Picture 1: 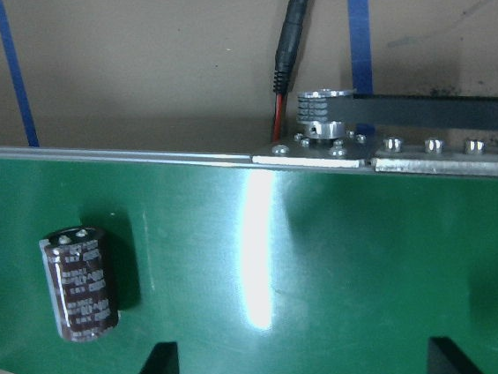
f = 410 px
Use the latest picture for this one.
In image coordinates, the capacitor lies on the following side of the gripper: left.
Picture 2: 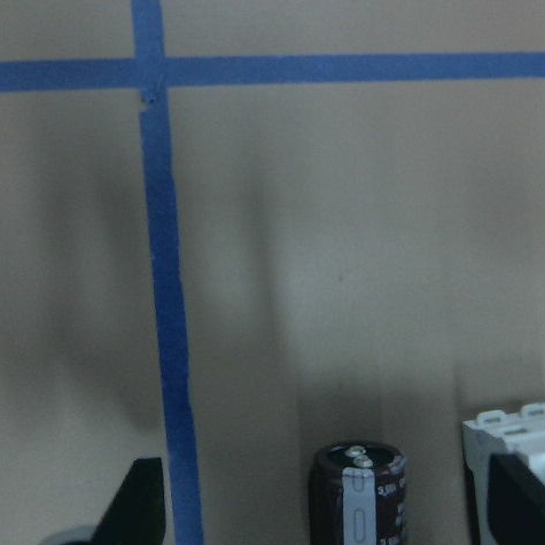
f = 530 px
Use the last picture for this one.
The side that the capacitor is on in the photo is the right.
